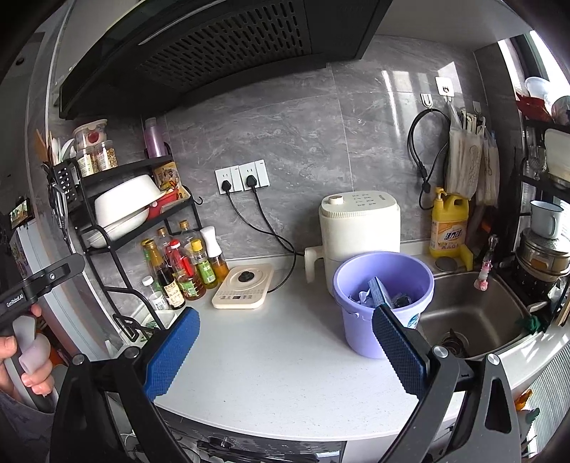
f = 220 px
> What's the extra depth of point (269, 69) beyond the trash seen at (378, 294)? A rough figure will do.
Compared with the trash seen at (378, 294), point (269, 69) is farther from the lens by 8cm.
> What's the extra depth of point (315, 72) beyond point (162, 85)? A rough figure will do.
Compared with point (162, 85), point (315, 72) is farther from the lens by 9cm.
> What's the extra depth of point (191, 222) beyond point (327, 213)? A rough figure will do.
Compared with point (327, 213), point (191, 222) is farther from the lens by 29cm.
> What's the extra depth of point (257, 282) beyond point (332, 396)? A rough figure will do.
Compared with point (332, 396), point (257, 282) is farther from the lens by 37cm.
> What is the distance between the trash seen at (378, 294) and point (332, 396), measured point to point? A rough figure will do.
The Euclidean distance from the trash seen at (378, 294) to point (332, 396) measures 22cm.
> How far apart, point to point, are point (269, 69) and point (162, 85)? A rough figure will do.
The direct distance between point (269, 69) and point (162, 85) works out to 30cm.
